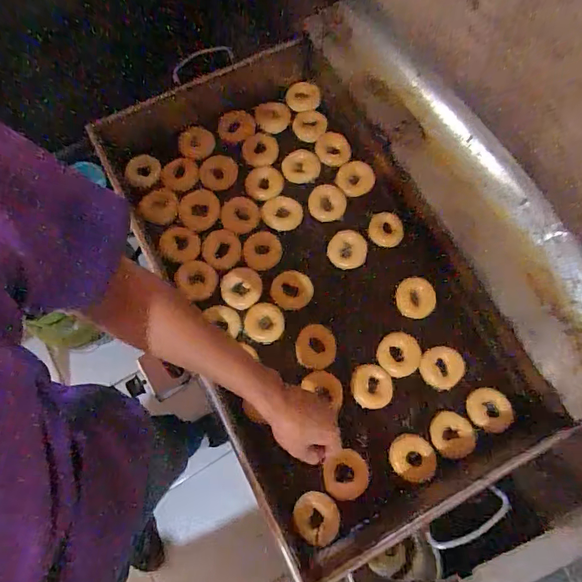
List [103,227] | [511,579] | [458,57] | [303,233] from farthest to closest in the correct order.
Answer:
[303,233]
[458,57]
[511,579]
[103,227]

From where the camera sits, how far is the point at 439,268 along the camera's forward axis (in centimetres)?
78.6

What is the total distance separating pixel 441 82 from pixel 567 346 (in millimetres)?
475

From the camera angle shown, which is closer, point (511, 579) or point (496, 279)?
point (511, 579)

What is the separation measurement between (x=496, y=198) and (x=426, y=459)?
45.3 centimetres

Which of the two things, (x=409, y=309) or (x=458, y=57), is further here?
(x=409, y=309)

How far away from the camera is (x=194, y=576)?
54.50 inches

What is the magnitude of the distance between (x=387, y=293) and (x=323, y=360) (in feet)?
0.585

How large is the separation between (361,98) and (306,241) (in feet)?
1.020

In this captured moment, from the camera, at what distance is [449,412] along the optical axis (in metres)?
0.730

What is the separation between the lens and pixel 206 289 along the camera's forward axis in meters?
0.815

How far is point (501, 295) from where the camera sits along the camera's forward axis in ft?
2.371

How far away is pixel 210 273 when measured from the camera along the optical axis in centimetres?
81.8

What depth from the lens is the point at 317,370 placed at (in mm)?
754

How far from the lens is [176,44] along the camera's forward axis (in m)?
0.740

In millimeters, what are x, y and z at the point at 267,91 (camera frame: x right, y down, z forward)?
(-49, -421, 889)

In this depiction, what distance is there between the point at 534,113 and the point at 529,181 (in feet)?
0.336

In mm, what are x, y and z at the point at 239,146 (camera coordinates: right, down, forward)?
(-109, -305, 886)

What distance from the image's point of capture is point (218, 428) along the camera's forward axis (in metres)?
1.405

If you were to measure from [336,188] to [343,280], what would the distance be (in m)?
0.191

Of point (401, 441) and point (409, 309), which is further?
point (409, 309)

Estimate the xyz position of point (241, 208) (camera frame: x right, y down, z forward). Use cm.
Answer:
(-9.9, -16.6, 84.5)

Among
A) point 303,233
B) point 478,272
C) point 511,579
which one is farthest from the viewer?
point 303,233
